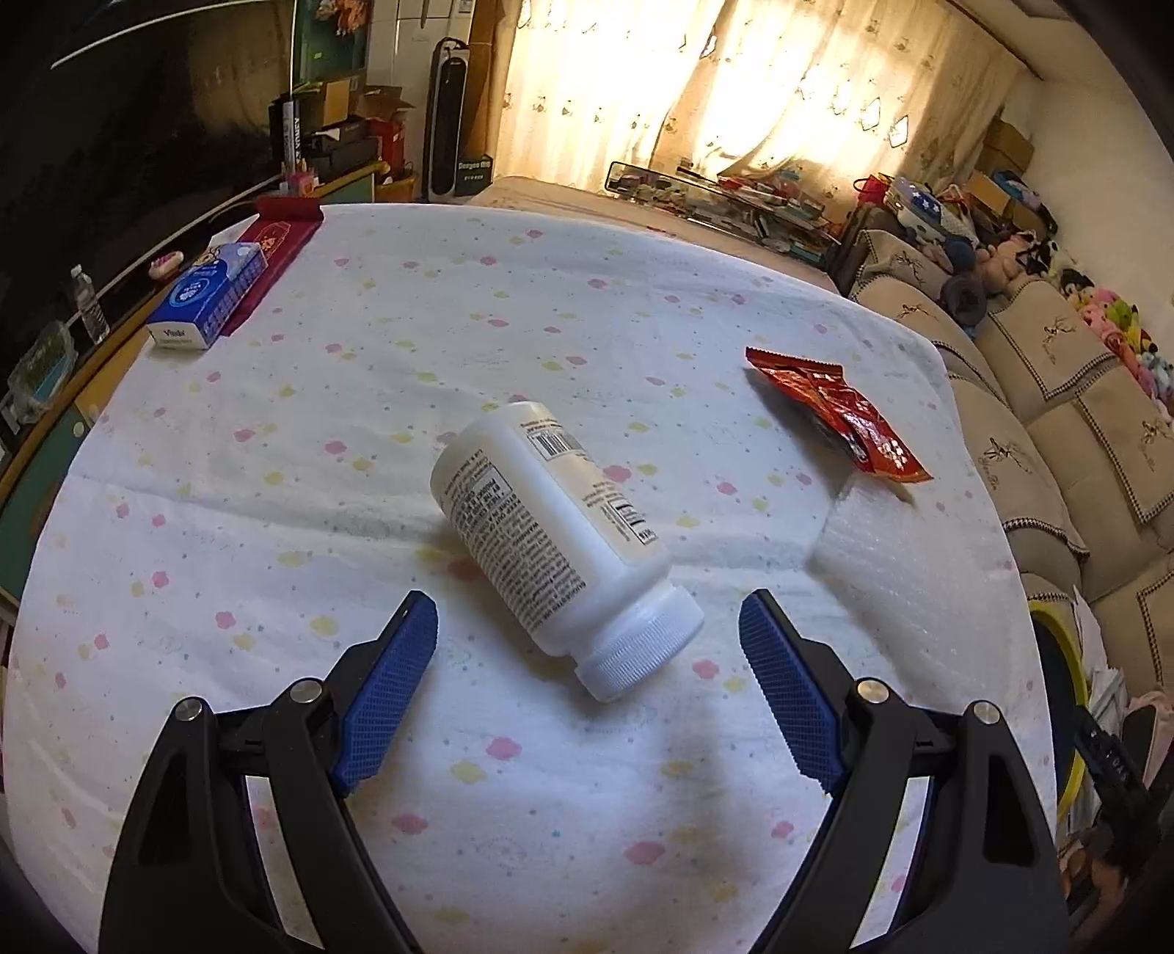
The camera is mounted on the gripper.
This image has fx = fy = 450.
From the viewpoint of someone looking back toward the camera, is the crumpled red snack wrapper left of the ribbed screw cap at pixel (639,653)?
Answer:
yes
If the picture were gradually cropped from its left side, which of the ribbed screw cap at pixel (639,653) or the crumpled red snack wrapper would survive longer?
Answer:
the crumpled red snack wrapper
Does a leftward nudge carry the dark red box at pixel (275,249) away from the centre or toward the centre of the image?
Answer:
away from the centre
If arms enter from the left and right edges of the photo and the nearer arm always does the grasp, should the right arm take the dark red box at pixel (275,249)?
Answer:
no
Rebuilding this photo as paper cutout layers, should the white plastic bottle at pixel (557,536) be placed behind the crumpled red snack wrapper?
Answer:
no
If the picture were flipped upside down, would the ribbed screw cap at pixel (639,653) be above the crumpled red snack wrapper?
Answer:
yes
